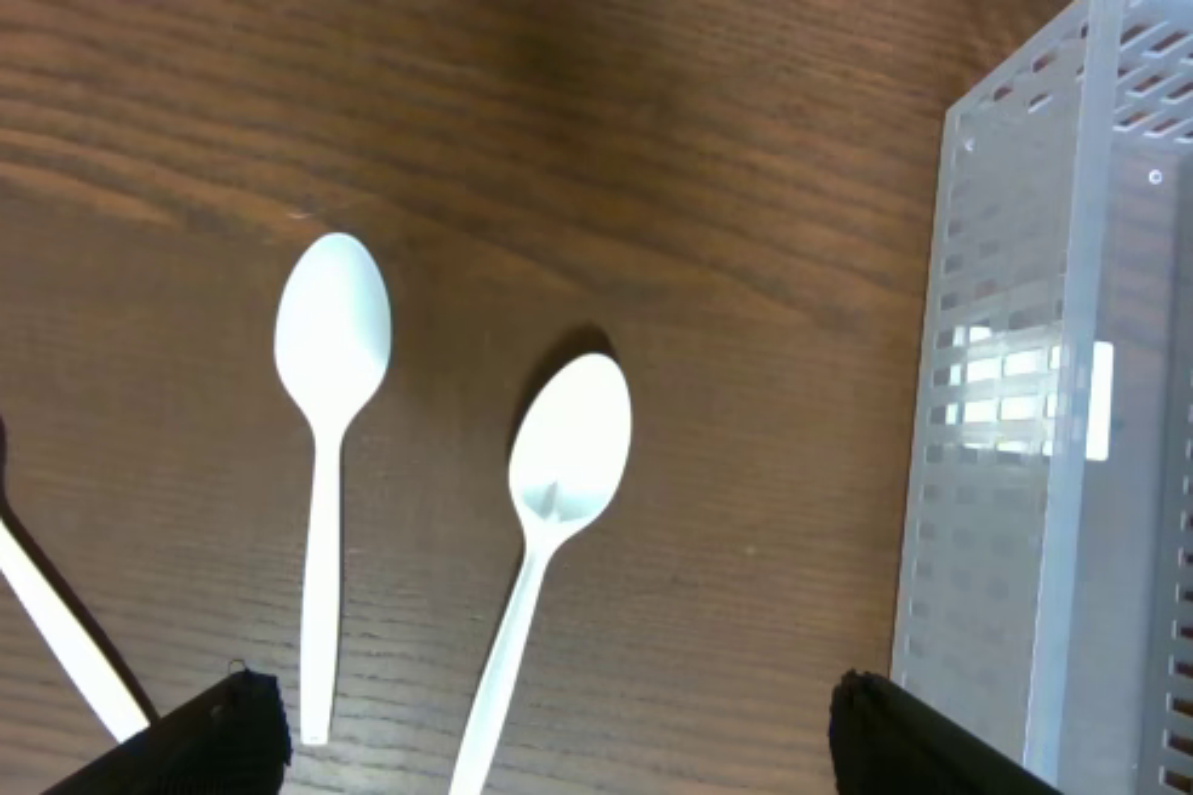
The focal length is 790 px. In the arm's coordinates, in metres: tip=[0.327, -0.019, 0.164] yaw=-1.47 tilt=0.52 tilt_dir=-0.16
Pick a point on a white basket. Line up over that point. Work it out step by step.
White basket: pixel (1106, 633)
Where the gripper would land: (468, 560)
Offset right in the picture ≈ 0.245 m
Offset up in the picture ≈ -0.030 m
Picture right, in the arm's axes = (cos(yaw), sin(yaw)) = (cos(-1.47), sin(-1.47)) = (0.101, -0.995)
Picture up, in the arm's axes = (-sin(yaw), cos(yaw)) = (0.995, 0.101)
Move = offset right · picture right + offset up · picture up = 0.245 · (0.101, -0.995) + (-0.030) · (0.995, 0.101) = (-0.005, -0.247) m
Goal = tip + move = (0.327, -0.019) + (-0.005, -0.247) = (0.322, -0.266) m
Distance to move = √((-0.005)² + (-0.247)²) = 0.247 m
Lined up already (within 0.02 m)? 0.247 ≥ 0.02, so no
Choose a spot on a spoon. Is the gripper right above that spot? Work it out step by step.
Spoon: pixel (573, 439)
Where the gripper would land: (468, 560)
Offset right in the picture ≈ 0.033 m
Offset up in the picture ≈ 0.042 m
Picture right, in the arm's axes = (cos(yaw), sin(yaw)) = (cos(-1.47), sin(-1.47)) = (0.101, -0.995)
Picture up, in the arm's axes = (-sin(yaw), cos(yaw)) = (0.995, 0.101)
Move = offset right · picture right + offset up · picture up = 0.033 · (0.101, -0.995) + 0.042 · (0.995, 0.101) = (0.045, -0.029) m
Goal = tip + move = (0.327, -0.019) + (0.045, -0.029) = (0.372, -0.048) m
Distance to move = √(0.045² + (-0.029)²) = 0.054 m
Lined up (within 0.02 m)? 0.054 ≥ 0.02, so no
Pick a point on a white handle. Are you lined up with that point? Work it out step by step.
White handle: pixel (71, 643)
Where the gripper would land: (468, 560)
Offset right in the picture ≈ -0.126 m
Offset up in the picture ≈ -0.025 m
Picture right, in the arm's axes = (cos(yaw), sin(yaw)) = (cos(-1.47), sin(-1.47)) = (0.101, -0.995)
Picture up, in the arm's axes = (-sin(yaw), cos(yaw)) = (0.995, 0.101)
Move = offset right · picture right + offset up · picture up = -0.126 · (0.101, -0.995) + (-0.025) · (0.995, 0.101) = (-0.038, 0.123) m
Goal = tip + move = (0.327, -0.019) + (-0.038, 0.123) = (0.289, 0.104) m
Distance to move = √((-0.038)² + 0.123²) = 0.129 m
Lined up (within 0.02 m)? 0.129 ≥ 0.02, so no
